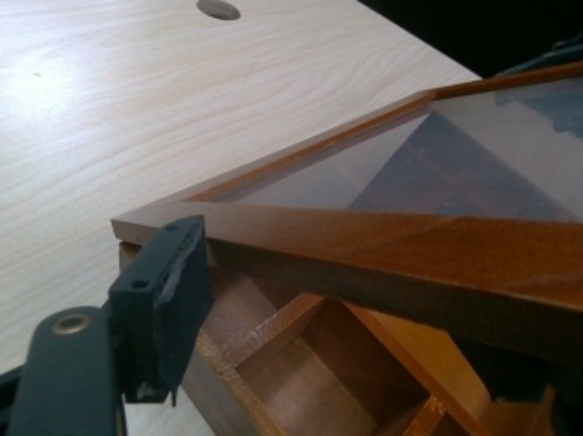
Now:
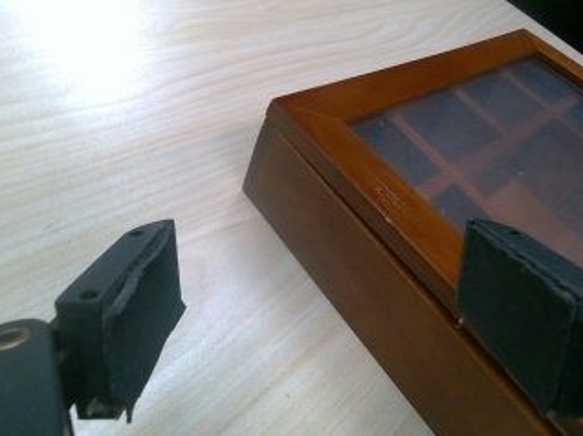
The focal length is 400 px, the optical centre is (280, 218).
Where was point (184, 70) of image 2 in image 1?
[78, 161]
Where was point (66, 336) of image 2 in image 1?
on the gripper
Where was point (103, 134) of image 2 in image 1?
out of view
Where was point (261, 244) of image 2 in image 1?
hidden
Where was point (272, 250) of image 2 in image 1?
hidden
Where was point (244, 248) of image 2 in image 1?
hidden
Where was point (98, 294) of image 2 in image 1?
on the gripper
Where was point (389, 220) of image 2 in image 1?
moved
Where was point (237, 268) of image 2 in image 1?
hidden
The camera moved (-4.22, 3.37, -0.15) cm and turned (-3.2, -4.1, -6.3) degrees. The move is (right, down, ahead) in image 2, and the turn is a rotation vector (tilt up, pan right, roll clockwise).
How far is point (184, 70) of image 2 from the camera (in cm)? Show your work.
In image 1: (78, 161)
Lens distortion: small
With the camera's turn undone = (78, 161) rotated by (3.2, 4.1, 6.3) degrees = (119, 120)
Disparity in x = 119 − 184 = -65 px
Pixels from centre = 119 − 280 = -161 px
Depth = (focal length × move right − pixels from centre × move ahead) ÷ disparity = (400 × (-4.22) − (-161) × (-0.15)) ÷ (-65) = (-1688 − 24.15) ÷ (-65) = -1712.15 ÷ (-65) = 26.3 cm
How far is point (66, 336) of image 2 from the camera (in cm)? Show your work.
In image 1: it moves with the camera, so can't triangulate
Estimated depth ≈ 6.1 cm
